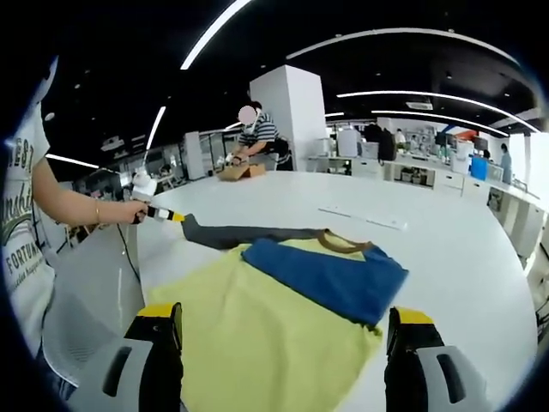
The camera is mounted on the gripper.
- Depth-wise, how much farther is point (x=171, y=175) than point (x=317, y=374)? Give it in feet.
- 14.6 ft
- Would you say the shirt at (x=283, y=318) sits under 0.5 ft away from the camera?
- Nope
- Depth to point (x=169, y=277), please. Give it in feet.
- 1.1 ft
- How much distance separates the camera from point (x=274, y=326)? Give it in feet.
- 0.7 ft
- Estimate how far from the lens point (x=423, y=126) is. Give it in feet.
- 13.0 ft
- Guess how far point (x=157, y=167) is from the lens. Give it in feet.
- 15.6 ft
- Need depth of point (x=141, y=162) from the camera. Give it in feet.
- 14.4 ft
